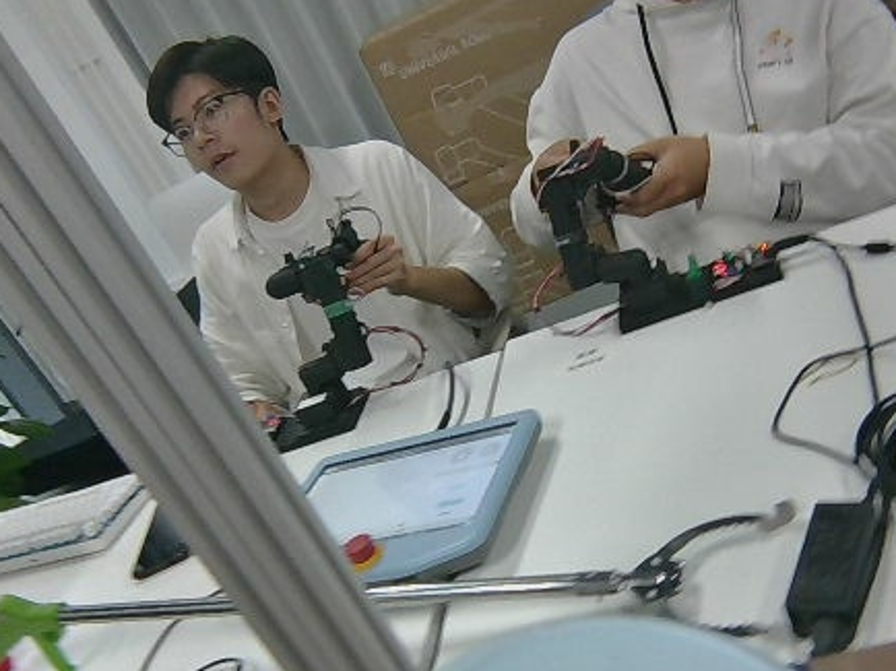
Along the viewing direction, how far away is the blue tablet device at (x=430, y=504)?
37.0 inches
